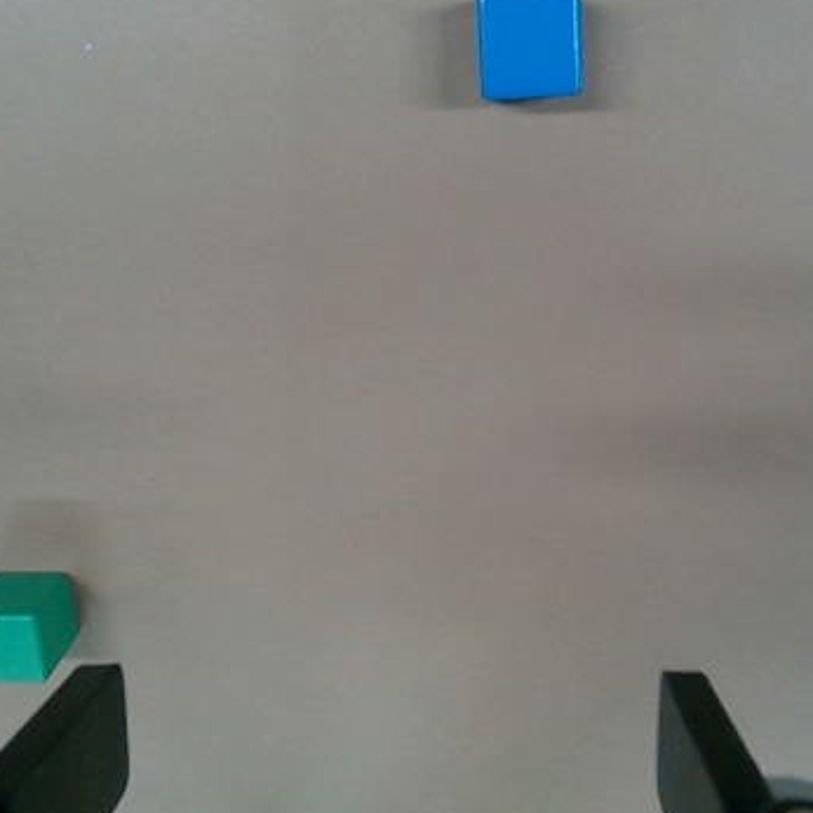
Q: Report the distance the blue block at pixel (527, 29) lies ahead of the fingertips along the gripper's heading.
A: 30 centimetres
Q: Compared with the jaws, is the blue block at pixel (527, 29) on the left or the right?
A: right
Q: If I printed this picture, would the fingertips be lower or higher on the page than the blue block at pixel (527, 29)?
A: lower
